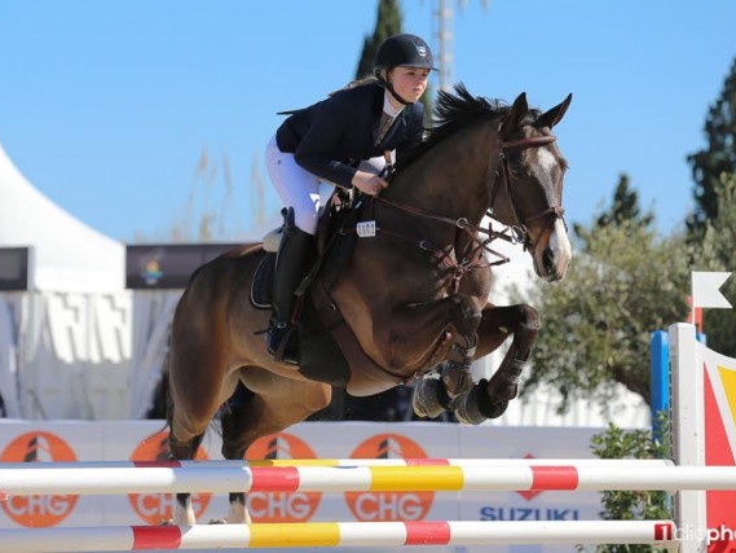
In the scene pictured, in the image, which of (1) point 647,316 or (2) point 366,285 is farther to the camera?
(1) point 647,316

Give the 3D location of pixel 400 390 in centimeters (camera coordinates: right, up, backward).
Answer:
(35, -122, -2731)

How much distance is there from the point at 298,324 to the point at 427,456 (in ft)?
25.0

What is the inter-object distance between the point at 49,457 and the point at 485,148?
989 cm

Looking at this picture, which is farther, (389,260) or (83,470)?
(389,260)

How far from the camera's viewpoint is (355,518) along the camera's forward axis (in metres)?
17.3

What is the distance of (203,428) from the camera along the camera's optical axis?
39.3 ft

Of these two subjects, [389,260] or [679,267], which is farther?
[679,267]

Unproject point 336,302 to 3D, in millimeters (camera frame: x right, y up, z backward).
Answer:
(-124, -103, -10110)

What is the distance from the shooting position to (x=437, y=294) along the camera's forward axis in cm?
937

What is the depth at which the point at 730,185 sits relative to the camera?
3160 cm

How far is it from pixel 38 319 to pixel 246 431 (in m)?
18.7

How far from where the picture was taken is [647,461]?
904cm

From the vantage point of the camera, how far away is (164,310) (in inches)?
1177

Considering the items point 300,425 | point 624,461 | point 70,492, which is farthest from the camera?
point 300,425

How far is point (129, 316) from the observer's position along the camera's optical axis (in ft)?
107

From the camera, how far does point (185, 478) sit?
7.47 meters

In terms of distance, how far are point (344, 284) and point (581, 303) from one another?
2002 cm

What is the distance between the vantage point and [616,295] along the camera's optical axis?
98.9 feet

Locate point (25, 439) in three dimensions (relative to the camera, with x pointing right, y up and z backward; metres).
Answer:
(-2.56, -1.22, -18.99)

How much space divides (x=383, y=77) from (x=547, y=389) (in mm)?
20222

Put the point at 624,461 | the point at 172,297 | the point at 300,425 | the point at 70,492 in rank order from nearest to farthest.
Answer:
the point at 70,492, the point at 624,461, the point at 300,425, the point at 172,297

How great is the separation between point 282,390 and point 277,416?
0.57 ft
